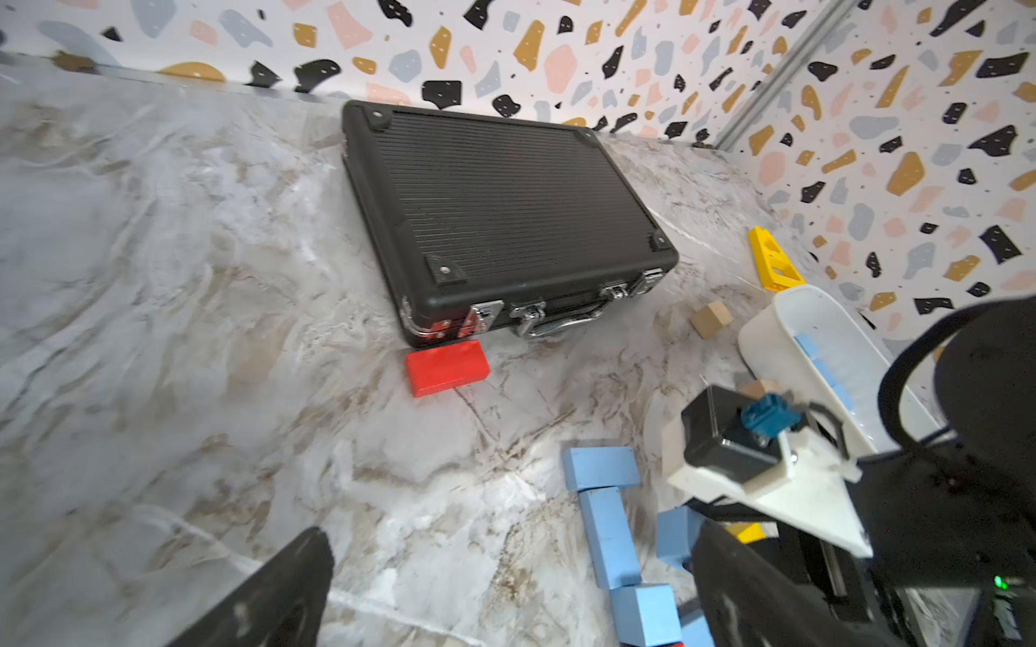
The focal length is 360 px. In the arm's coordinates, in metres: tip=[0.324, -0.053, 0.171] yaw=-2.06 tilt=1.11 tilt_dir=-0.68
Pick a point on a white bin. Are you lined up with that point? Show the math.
White bin: pixel (768, 330)
Where the gripper would land if lowered straight down: (416, 577)
Gap right in the picture ~ 0.357 m
Gap up in the picture ~ 0.229 m
Picture right, in the arm's axes = (cos(yaw), sin(yaw)) = (cos(-2.06), sin(-2.06)) = (-0.470, -0.883)
Picture up, in the arm's axes = (-sin(yaw), cos(yaw)) = (0.883, -0.470)
Move = gap right * picture right + gap up * picture up = 0.357 * (-0.470, -0.883) + 0.229 * (0.883, -0.470) = (0.034, -0.423) m
New position = tip + move = (0.324, -0.053) + (0.034, -0.423) = (0.358, -0.476) m
Length of the move = sqrt(0.034**2 + (-0.423)**2) = 0.424 m
Lined up (within 0.02 m)? 0.424 >= 0.02, so no
